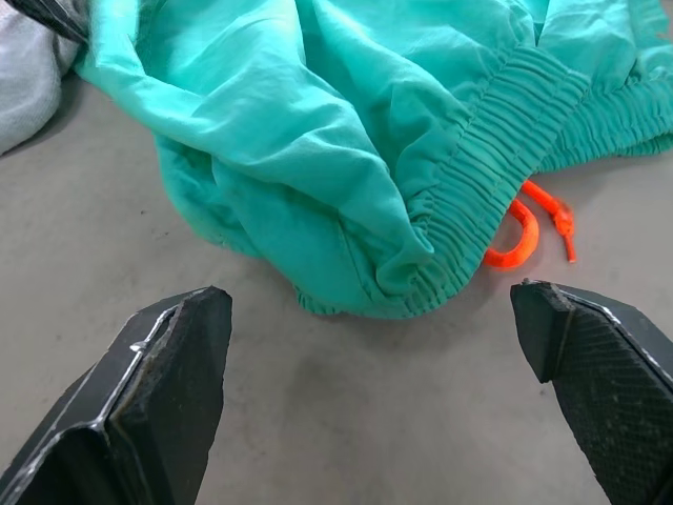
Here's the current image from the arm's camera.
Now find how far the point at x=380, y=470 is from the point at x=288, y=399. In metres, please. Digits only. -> 0.032
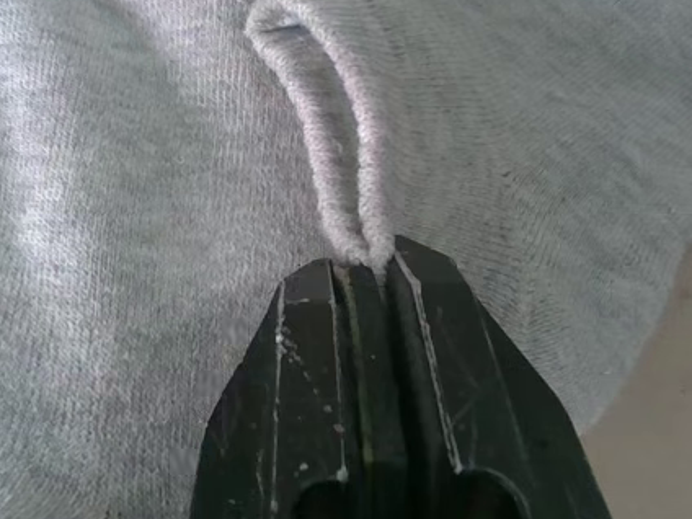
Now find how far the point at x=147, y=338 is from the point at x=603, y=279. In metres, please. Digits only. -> 0.075
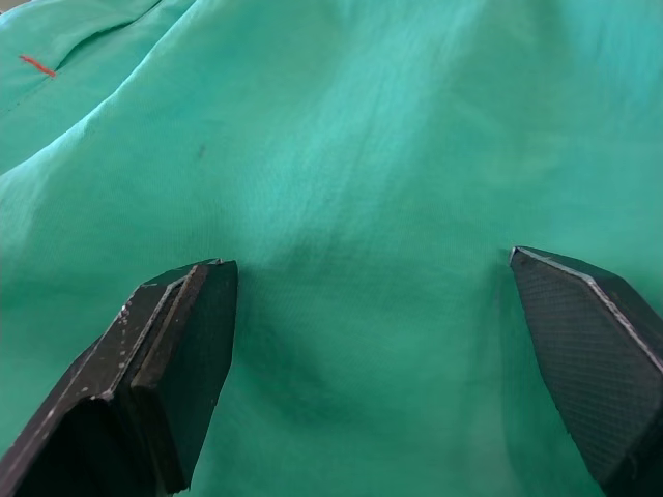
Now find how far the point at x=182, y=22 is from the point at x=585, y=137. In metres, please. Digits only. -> 0.123
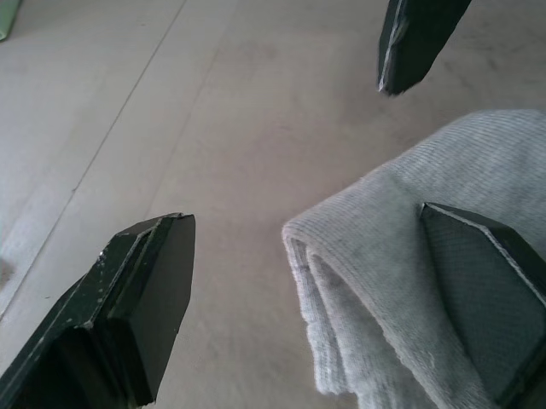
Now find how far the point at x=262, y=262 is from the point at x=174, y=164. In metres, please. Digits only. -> 0.058
